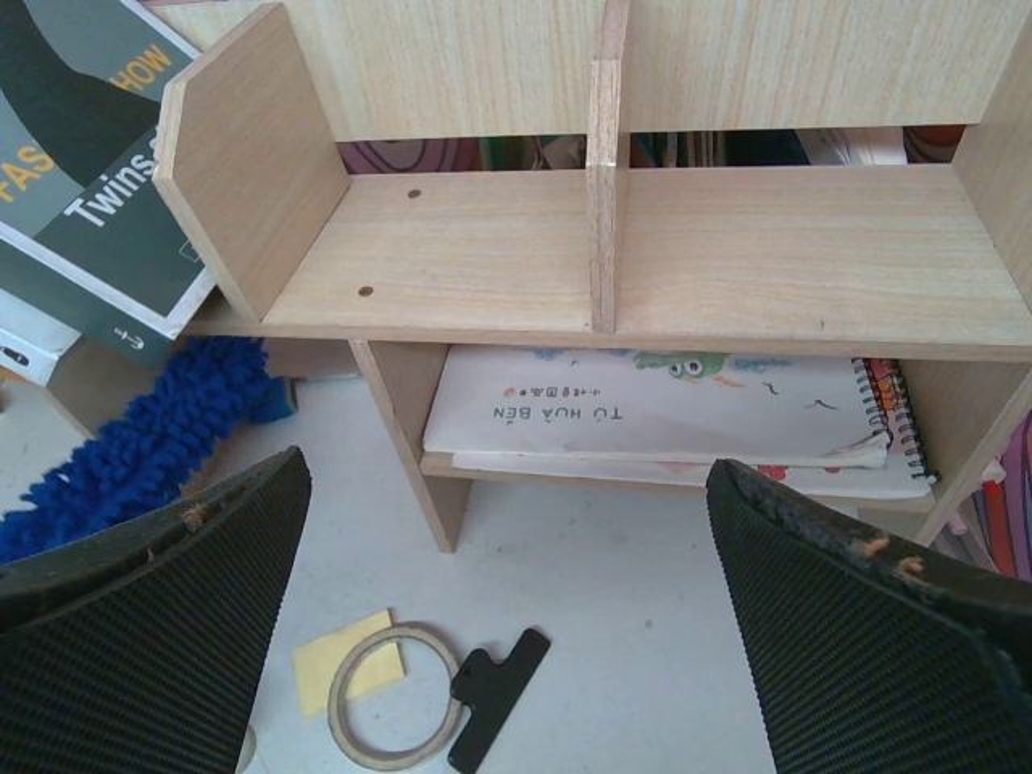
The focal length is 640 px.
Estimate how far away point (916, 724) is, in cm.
7.4
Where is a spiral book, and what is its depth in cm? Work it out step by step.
Location: (589, 403)
Opposite edges: (435, 398), (875, 414)
Apparent size = sqrt((875 - 435)^2 + (414 - 398)^2) = 440 px
Actual size: about 27.6 cm
Depth = focal length * actual size / apparent size = 640 * 27.6 / 440 = 40.1 cm
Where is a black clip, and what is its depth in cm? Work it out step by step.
Location: (489, 686)
Opposite edges: (454, 676), (510, 709)
Apparent size = sqrt((510 - 454)^2 + (709 - 676)^2) = 65 px
Actual size: about 4.3 cm
Depth = focal length * actual size / apparent size = 640 * 4.3 / 65 = 42.3 cm
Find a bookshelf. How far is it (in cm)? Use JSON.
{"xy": [858, 262], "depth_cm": 31.4}
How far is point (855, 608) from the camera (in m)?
0.087
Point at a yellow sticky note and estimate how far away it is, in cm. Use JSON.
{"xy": [316, 660], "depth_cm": 46.6}
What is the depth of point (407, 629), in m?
0.467
